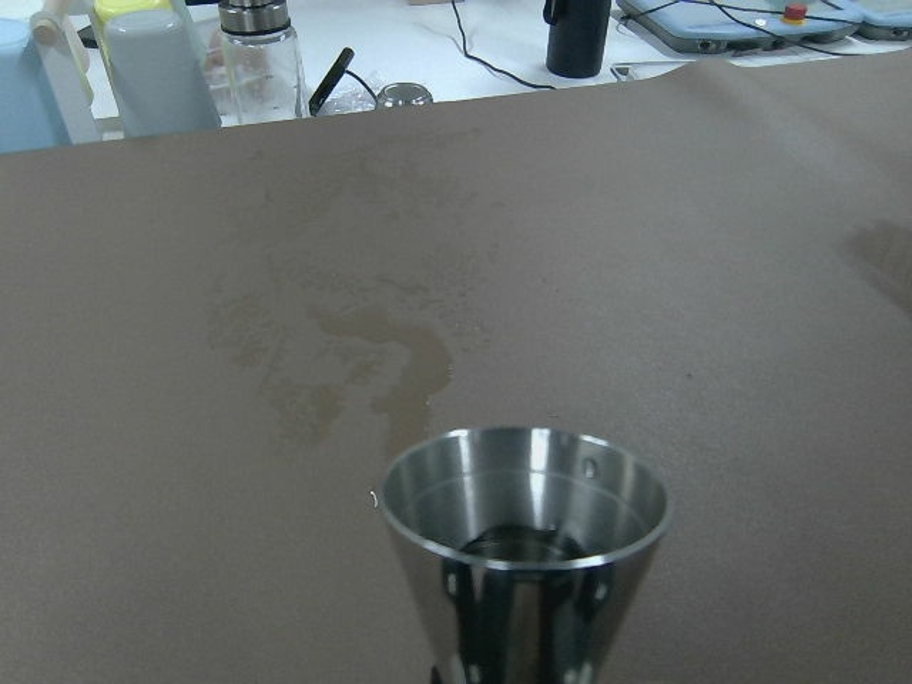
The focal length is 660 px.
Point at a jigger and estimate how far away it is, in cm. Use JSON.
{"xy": [527, 530], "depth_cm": 19.8}
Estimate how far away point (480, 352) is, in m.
0.311
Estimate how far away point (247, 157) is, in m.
0.447
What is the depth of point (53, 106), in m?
0.474
